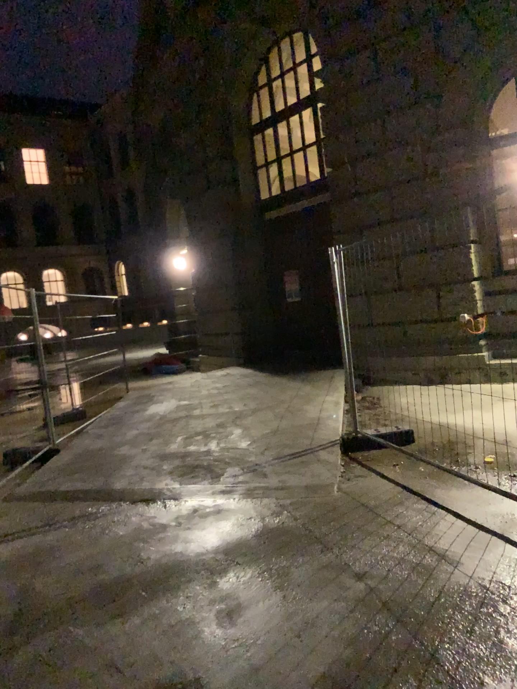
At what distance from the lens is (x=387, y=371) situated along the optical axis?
4781mm

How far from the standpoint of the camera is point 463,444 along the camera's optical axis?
12.8 feet

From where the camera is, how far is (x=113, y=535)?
384 centimetres

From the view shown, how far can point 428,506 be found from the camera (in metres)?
3.78

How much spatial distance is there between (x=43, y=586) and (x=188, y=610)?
3.19 ft

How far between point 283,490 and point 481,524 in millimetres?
1518

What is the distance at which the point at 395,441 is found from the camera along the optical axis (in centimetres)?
458

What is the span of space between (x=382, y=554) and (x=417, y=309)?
72.3 inches

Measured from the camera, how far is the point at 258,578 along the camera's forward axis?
2984 mm

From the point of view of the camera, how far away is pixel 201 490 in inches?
180

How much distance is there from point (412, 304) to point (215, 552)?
7.38 feet

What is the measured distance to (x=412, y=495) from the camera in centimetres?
400

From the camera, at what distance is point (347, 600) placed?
8.79ft

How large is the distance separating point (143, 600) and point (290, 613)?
0.78 meters

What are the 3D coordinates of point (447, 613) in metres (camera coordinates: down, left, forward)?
(1.20, -0.82, 2.49)

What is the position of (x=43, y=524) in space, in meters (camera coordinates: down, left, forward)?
(1.37, 1.56, 4.20)

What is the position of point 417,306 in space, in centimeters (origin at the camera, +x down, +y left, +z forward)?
(-22, -118, 422)
